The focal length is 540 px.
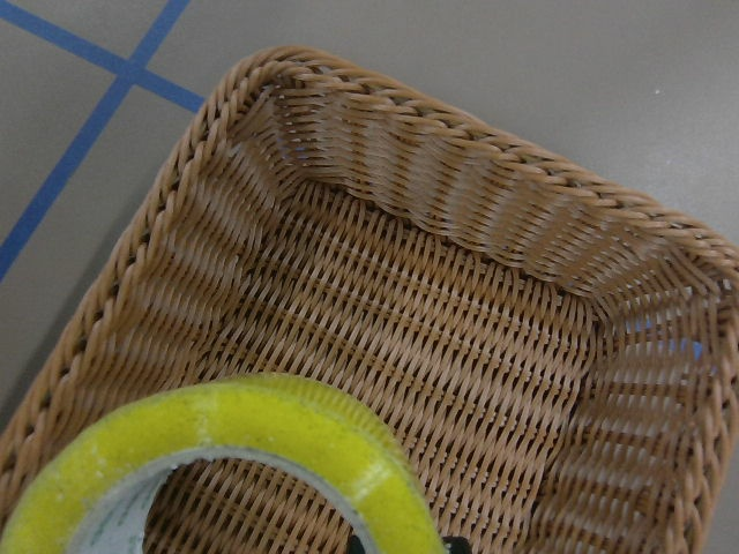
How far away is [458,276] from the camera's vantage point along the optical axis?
271 mm

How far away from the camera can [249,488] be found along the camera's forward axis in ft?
0.80

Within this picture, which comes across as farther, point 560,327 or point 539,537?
point 560,327

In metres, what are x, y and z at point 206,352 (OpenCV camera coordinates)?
(-0.077, 0.034, 0.251)

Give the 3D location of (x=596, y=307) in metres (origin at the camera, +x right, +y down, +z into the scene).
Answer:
(0.113, 0.014, 0.266)

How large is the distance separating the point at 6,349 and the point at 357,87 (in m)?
0.21

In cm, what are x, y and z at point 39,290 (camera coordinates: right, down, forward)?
(-16.2, 0.5, 26.3)

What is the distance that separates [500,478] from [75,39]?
317 millimetres

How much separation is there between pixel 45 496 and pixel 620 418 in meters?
0.22

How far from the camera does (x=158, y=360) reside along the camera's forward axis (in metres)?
0.23

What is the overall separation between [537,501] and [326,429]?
0.531 ft

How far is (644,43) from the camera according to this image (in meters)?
0.32

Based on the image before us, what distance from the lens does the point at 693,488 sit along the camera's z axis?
0.657 ft

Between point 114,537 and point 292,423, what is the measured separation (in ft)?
0.21

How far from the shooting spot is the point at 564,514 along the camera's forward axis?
235mm

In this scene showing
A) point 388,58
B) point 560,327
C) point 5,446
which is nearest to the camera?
point 5,446

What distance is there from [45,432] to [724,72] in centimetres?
39.5

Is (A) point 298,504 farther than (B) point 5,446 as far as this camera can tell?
Yes

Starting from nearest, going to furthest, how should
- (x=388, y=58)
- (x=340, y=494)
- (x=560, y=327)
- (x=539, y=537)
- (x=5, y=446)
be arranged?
1. (x=340, y=494)
2. (x=5, y=446)
3. (x=539, y=537)
4. (x=560, y=327)
5. (x=388, y=58)

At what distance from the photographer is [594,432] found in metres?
0.24

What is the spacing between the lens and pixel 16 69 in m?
0.28

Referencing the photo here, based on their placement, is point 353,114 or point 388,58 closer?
point 353,114

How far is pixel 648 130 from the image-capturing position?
30.8cm
